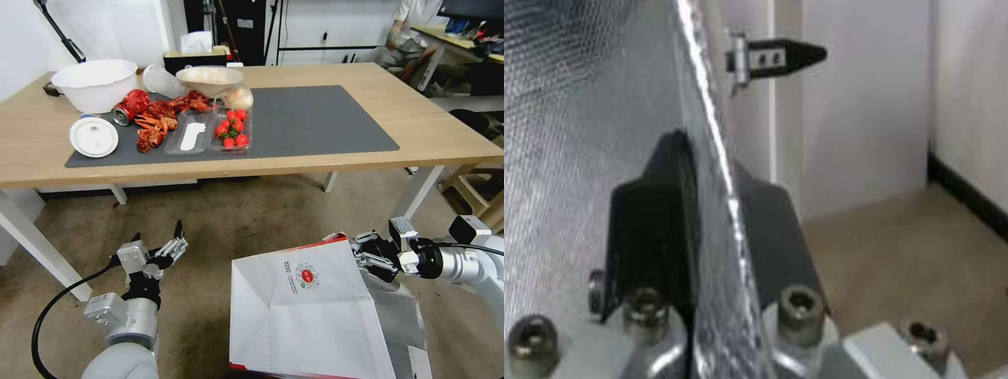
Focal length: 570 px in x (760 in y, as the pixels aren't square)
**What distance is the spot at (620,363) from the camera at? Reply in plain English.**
Somewhere near 3.2 inches.

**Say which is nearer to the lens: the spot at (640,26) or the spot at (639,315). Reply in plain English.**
The spot at (639,315) is closer.

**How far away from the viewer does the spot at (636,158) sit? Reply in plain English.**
Close to 6.8 inches.

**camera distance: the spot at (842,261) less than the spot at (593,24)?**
no

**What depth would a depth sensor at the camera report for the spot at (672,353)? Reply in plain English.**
Approximately 3.7 inches.

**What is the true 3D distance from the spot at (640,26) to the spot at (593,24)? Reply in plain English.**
I get 0.6 inches.

